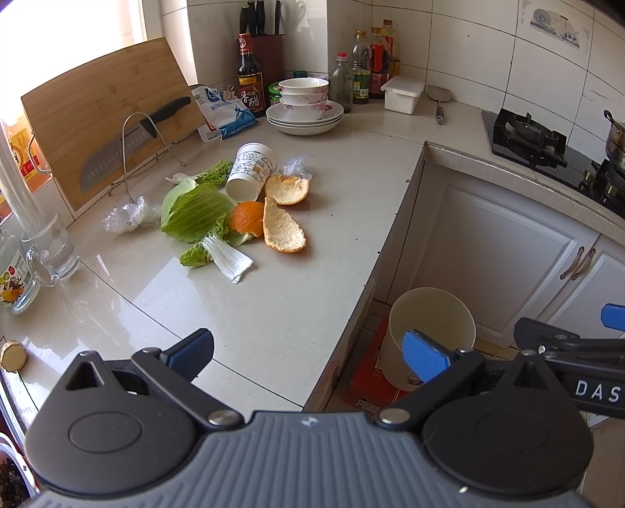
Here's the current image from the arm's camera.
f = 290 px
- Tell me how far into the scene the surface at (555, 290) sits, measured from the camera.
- 71.1 cm.
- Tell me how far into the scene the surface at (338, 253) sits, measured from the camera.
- 36.7 cm.
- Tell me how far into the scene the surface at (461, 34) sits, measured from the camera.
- 71.4 cm.
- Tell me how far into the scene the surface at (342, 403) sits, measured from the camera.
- 97.3 cm.
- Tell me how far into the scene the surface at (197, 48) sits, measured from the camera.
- 55.4 cm.
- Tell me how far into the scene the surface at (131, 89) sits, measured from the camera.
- 42.0 cm.
